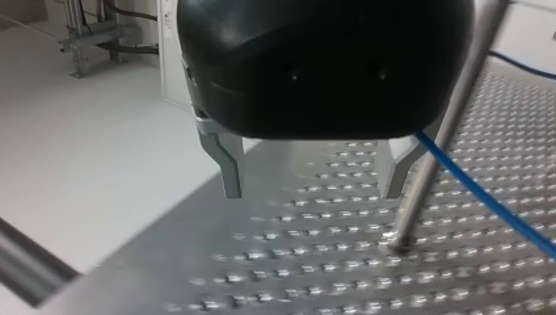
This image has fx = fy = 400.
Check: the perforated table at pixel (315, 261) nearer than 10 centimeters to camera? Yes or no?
no

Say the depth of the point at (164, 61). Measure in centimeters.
approximately 159.6 centimeters

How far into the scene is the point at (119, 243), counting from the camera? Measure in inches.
approximately 42.0 inches

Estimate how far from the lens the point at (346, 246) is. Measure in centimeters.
approximately 25.1 centimeters

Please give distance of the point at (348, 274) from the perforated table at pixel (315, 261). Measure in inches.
approximately 0.8 inches

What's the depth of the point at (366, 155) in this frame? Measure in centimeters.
approximately 33.9 centimeters

